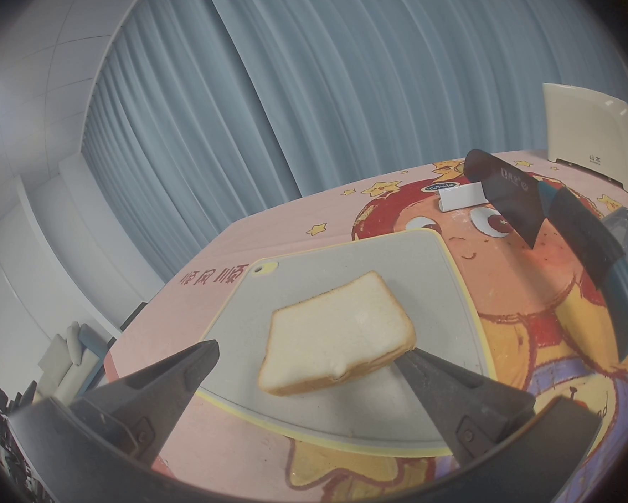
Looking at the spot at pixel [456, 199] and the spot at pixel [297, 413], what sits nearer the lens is the spot at pixel [297, 413].
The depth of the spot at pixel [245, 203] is 119 cm.
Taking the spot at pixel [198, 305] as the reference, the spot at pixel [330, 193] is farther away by 20 cm.
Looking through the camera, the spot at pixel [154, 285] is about 246 cm away.
